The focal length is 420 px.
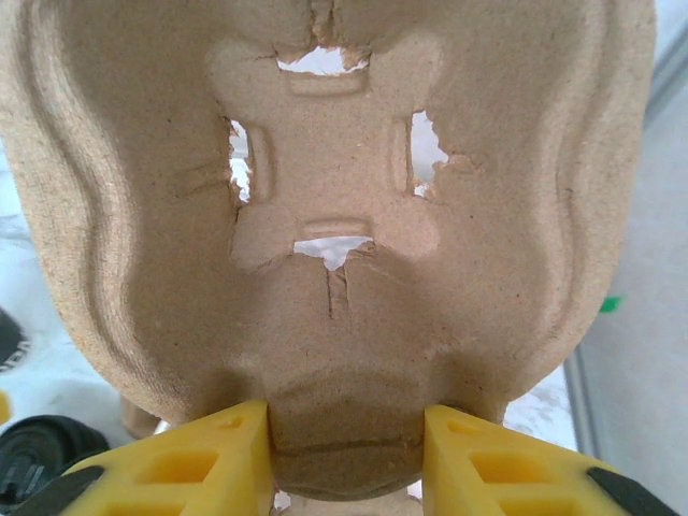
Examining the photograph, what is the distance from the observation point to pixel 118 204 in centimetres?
7.2

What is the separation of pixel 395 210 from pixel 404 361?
0.036 m

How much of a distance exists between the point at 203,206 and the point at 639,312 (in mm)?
619

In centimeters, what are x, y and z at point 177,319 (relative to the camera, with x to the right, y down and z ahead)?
(-3.4, 1.2, 8.6)

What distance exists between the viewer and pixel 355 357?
8.6 centimetres

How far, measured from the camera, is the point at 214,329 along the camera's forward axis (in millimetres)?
90

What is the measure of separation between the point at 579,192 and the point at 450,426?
0.157 feet

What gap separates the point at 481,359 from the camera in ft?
0.290

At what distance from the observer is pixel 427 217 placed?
9.9 cm

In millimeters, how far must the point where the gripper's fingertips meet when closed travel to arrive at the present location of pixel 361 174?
58

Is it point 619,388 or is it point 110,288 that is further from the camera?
point 619,388

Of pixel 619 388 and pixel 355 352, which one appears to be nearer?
pixel 355 352

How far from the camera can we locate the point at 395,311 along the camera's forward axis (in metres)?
0.094

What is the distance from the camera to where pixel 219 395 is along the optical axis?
8.8cm

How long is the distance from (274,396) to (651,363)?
1.918 feet

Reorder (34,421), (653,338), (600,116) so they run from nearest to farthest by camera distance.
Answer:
(600,116)
(34,421)
(653,338)

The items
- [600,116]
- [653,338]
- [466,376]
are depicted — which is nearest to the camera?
[600,116]

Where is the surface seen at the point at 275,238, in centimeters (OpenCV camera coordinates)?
(-1.6, -0.6, 10.2)

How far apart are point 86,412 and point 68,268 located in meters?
0.530

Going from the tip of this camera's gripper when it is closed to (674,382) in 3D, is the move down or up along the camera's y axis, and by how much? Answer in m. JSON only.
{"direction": "down", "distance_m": 0.101}

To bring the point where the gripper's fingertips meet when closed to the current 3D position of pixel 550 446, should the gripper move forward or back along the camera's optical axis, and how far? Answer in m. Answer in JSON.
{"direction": "back", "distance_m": 0.023}

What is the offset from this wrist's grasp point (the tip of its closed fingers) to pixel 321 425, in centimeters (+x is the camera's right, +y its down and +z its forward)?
(-0.5, -0.3, -0.8)

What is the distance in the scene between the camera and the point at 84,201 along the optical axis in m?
0.069

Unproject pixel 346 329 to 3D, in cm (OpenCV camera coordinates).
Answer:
(0.1, 1.4, 9.0)

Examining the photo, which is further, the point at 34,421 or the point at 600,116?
the point at 34,421

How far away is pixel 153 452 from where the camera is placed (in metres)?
0.070
